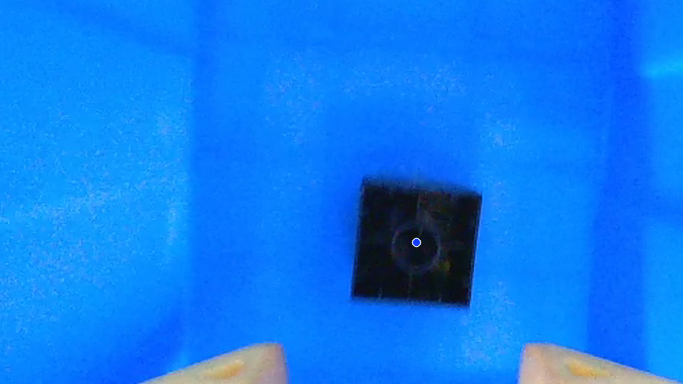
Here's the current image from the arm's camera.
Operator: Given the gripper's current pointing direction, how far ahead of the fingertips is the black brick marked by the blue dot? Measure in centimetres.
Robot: 5.0 centimetres.
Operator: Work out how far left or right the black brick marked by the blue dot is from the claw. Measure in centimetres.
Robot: 0.4 centimetres to the right.
